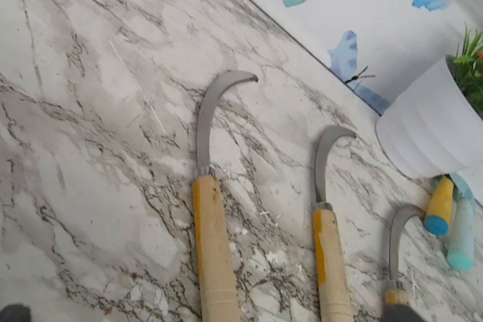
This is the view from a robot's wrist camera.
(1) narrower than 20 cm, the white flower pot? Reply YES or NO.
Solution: YES
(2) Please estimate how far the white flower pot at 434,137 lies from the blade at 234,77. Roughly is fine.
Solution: ~24 cm
